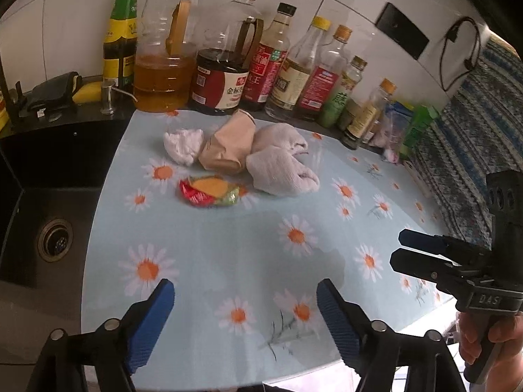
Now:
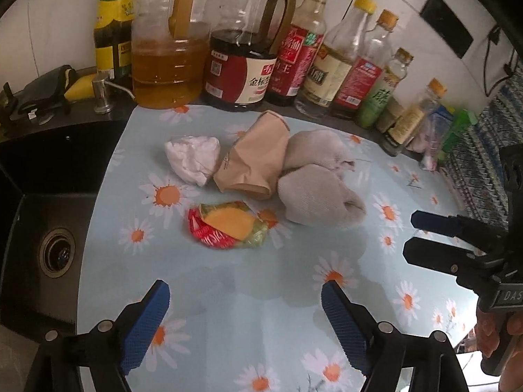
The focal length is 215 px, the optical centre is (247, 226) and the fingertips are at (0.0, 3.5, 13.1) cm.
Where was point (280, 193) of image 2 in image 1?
[247, 166]
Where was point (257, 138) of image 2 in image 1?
[231, 128]
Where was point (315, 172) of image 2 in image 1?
[273, 150]
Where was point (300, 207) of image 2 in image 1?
[263, 177]
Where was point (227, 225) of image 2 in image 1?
[208, 188]
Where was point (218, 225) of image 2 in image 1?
[202, 188]
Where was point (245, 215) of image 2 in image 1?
[222, 182]
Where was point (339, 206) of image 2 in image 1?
[295, 177]
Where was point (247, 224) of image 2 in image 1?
[223, 187]
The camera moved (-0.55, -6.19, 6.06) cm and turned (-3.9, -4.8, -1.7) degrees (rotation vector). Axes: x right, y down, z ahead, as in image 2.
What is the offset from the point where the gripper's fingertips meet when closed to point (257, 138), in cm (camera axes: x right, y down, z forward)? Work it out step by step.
Match in image 1: (231, 128)
Lens distortion: too large to triangulate
Depth by eye ≈ 18.7 cm
Right of the camera ≈ 0.9 cm
Down from the camera ≈ -8.2 cm
From the fingertips = (right, down, depth) − fingertips = (0.9, -8.2, 18.7) − (0.0, 3.5, 13.1) = (0.9, -11.7, 5.6) cm
Would closing now pinch that exact spot? no
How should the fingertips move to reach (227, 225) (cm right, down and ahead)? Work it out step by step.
Match in image 1: (208, 188)
Lens distortion: small
Corrected for the turn = (208, 188) rotated by (3.9, 4.8, 1.7) degrees = (227, 172)
Disparity in y = 172 − 225 = -53 px
Pixels from centre = 172 − 226 = -54 px
Depth = (focal length × move down − pixels from centre × move ahead) ÷ disparity = (215 × (-6.19) − (-54) × 6.06) ÷ (-53) = (-1330.85 − (-327.24)) ÷ (-53) = -1003.61 ÷ (-53) = 18.9 cm
Right of the camera = (x − centre x) × depth ÷ focal length = (227 − 247) × 18.9 ÷ 215 = -1.8 cm
Down from the camera = (y − centre y) × depth ÷ focal length = (225 − 226) × 18.9 ÷ 215 = -0.1 cm
From the fingertips = (right, down, depth) − fingertips = (-1.8, -0.1, 18.9) − (0.0, 3.5, 13.1) = (-1.8, -3.6, 5.8) cm
Would closing now pinch that exact spot? no
